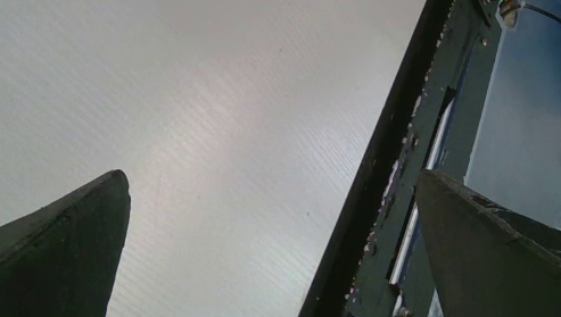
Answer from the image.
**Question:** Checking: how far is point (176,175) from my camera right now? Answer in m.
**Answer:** 0.277 metres.

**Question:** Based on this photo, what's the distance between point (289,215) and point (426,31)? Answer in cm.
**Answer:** 28.5 centimetres.

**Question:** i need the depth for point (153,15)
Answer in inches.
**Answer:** 10.6 inches.

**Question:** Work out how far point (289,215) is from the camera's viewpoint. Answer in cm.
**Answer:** 34.3 centimetres.

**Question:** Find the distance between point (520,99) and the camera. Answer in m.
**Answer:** 0.691 metres.

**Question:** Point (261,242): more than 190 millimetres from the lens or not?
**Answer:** Yes.

